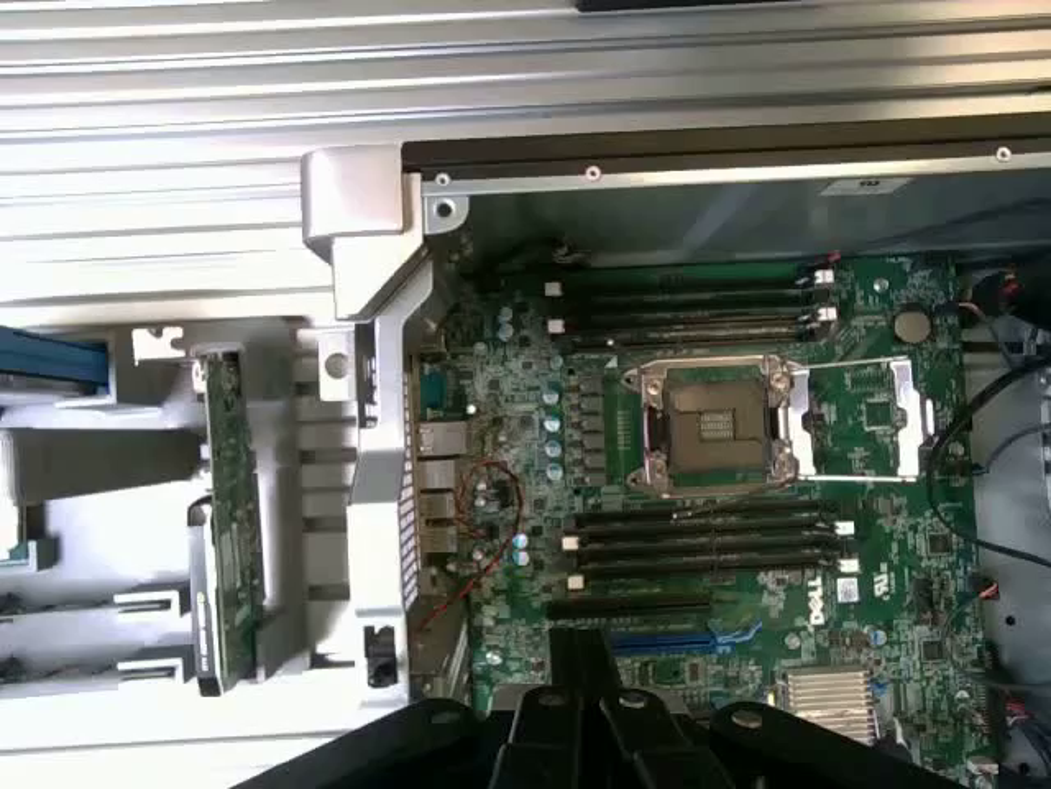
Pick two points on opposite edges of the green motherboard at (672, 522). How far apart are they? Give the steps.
True size ≈ 26.9 cm
Edges: (457, 526), (933, 519)
Size in the image = √((933 - 457)² + (526 - 519)²) = 476 px
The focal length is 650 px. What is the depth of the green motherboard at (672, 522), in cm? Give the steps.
Depth = focal length × true size / size in the image = 650 × 26.9 / 476 = 36.7 cm
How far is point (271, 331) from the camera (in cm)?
37.8
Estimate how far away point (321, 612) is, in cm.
37.9
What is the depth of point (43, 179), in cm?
38.8
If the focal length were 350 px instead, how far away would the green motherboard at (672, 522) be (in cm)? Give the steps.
Depth = focal length × true size / size in the image = 350 × 26.9 / 476 = 19.8 cm
